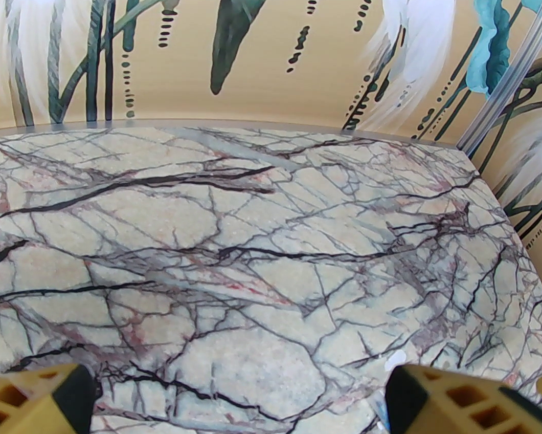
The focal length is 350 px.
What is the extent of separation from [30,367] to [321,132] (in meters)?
0.52

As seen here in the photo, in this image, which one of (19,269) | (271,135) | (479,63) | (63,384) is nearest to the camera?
(63,384)

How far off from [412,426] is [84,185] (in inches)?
14.86

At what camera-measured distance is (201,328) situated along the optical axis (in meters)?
0.29

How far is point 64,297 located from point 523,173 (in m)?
0.91

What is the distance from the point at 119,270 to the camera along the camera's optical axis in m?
0.30

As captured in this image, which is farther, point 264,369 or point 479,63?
point 479,63

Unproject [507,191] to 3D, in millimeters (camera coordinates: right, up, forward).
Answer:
(595, 63, 686)

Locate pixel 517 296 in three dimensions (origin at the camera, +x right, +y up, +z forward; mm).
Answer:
(461, -142, 482)

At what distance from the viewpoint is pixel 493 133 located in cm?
70.8

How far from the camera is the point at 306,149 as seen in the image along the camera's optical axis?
1.665ft

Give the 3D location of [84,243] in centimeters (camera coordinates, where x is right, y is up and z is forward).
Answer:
(-18.3, -2.6, 30.1)

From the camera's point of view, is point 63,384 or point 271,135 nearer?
point 63,384

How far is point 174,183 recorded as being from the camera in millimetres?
386

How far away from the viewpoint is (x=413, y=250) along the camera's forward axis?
0.45 meters

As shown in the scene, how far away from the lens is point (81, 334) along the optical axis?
9.77 inches

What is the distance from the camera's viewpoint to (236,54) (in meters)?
0.43

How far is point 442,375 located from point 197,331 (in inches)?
9.74

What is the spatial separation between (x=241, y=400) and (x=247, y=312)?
86 mm

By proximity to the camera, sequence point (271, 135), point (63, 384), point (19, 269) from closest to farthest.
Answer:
1. point (63, 384)
2. point (19, 269)
3. point (271, 135)

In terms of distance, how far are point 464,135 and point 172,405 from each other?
86.5 cm

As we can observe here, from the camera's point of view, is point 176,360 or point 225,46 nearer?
point 176,360

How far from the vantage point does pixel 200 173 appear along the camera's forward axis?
40.7 cm
